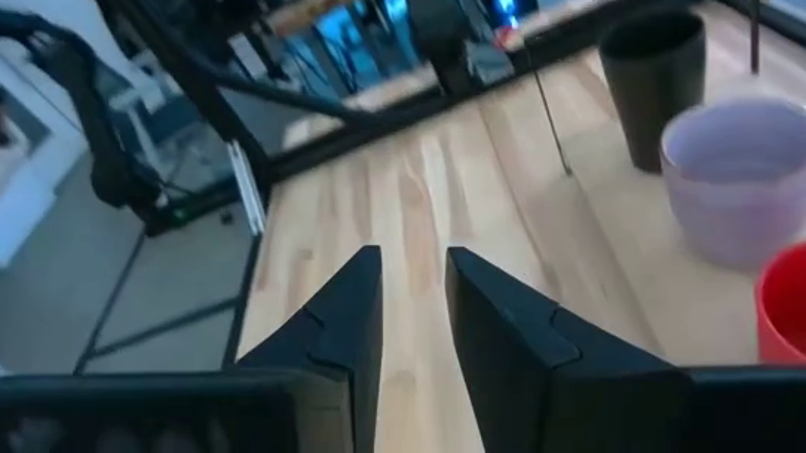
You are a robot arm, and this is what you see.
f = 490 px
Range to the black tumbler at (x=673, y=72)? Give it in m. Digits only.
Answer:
0.37
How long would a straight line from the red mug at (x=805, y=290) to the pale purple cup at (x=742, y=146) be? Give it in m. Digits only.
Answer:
0.12
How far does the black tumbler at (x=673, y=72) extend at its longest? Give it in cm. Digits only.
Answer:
14
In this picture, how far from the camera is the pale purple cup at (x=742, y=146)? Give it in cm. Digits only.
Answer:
35
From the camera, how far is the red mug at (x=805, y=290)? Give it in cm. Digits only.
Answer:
27
